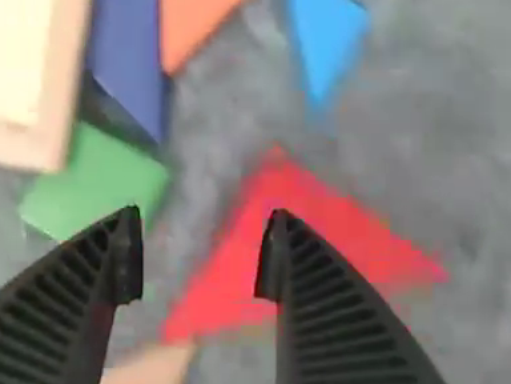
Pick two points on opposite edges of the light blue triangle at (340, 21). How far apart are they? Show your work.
Real size ≈ 2.5 cm
Edge pixels: (289, 34), (368, 15)
Size in pixels = √((368 - 289)² + (34 - 15)²) = 81 px
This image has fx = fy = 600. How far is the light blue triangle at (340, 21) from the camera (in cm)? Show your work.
Depth = focal length × real size / size in pixels = 600 × 2.5 / 81 = 18.5 cm
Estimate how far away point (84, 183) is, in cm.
18.0
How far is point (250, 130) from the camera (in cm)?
19.4
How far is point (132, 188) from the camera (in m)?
0.180
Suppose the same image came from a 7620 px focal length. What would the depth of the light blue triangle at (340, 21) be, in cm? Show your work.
Depth = focal length × real size / size in pixels = 7620 × 2.5 / 81 = 235.2 cm
